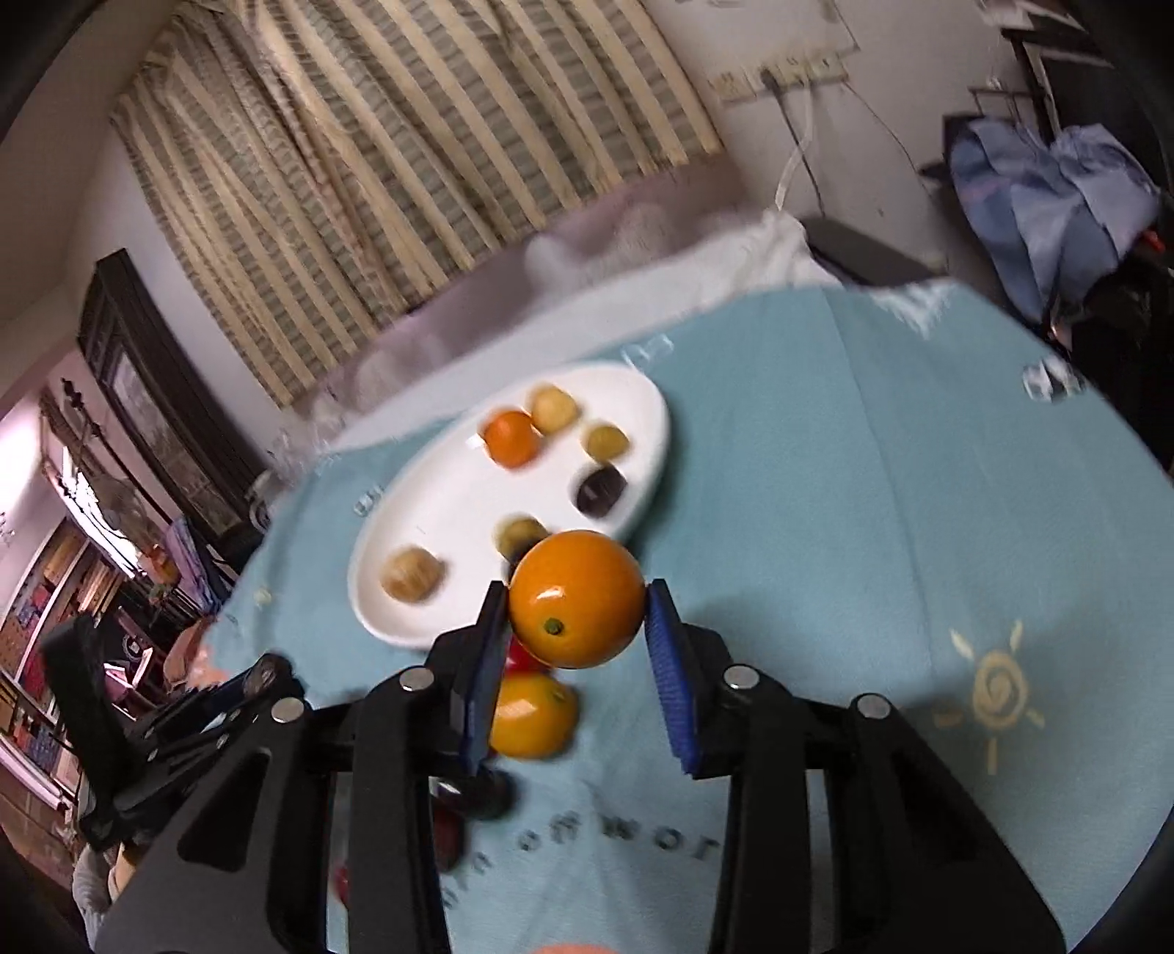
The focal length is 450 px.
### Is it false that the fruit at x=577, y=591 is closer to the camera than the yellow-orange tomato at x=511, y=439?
no

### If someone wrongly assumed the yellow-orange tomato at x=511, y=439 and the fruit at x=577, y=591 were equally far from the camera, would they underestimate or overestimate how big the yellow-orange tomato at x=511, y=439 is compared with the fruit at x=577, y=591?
underestimate

